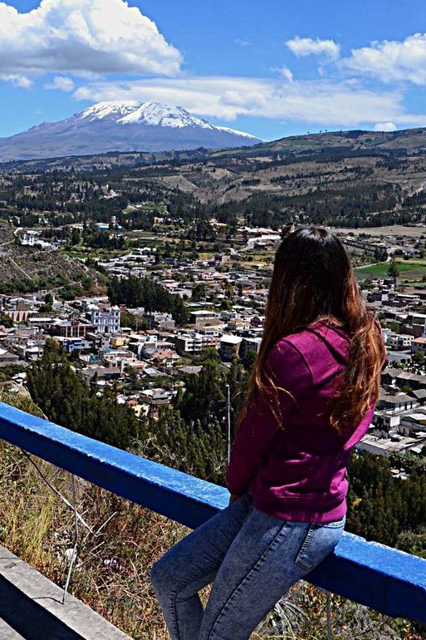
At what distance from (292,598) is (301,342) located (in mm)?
1345

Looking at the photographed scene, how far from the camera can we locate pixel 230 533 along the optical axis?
196 cm

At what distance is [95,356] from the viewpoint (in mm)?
37377

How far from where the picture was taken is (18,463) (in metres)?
4.38

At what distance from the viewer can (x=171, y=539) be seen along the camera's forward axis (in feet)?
11.4

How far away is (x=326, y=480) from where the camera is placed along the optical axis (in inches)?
71.1

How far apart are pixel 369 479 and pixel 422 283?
6023 centimetres

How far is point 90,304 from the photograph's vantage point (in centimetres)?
5235

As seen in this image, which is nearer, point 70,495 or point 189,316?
point 70,495

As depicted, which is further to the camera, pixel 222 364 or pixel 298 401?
pixel 222 364

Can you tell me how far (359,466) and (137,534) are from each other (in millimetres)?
13351

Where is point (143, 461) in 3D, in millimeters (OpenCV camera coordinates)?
(-197, 397, 2519)

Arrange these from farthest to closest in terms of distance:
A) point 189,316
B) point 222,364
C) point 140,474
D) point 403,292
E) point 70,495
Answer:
point 403,292
point 189,316
point 222,364
point 70,495
point 140,474

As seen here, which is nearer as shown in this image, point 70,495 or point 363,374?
point 363,374

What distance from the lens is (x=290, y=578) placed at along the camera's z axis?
6.00 feet

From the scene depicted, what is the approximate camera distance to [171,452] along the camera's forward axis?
585 centimetres

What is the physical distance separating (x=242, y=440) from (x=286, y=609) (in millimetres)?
1105

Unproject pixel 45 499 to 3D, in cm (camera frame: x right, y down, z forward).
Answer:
(-74, 78, 393)

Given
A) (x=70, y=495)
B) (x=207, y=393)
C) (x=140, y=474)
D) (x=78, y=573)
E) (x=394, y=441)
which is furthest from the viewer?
(x=394, y=441)

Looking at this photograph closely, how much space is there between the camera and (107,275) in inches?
2652

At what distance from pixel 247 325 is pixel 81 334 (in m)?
8.94

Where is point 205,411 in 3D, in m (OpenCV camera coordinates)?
(-0.15, 1.75, 17.26)

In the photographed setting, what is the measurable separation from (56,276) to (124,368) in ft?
105
